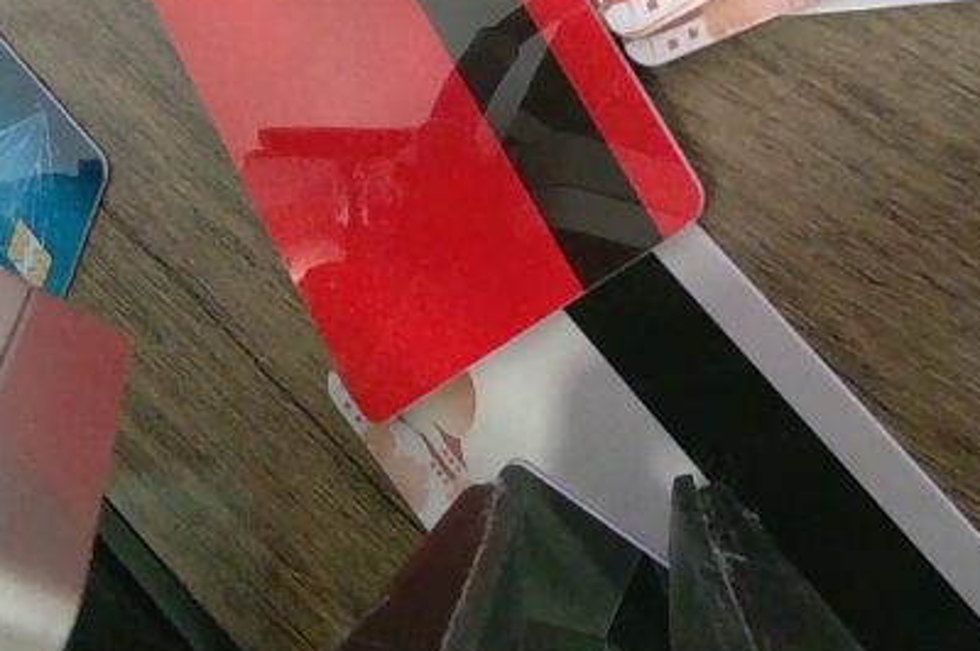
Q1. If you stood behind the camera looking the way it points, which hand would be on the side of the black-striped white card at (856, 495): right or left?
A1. right

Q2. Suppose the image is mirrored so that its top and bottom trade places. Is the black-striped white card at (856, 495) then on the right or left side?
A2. right

